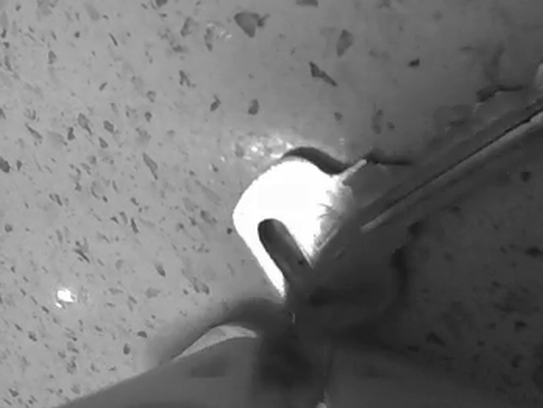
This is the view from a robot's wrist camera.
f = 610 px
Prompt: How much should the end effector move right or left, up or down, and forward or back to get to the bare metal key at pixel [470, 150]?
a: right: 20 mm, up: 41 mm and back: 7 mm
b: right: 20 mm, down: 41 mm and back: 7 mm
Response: a

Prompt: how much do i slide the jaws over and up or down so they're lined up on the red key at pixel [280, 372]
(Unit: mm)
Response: left: 2 mm and down: 0 mm

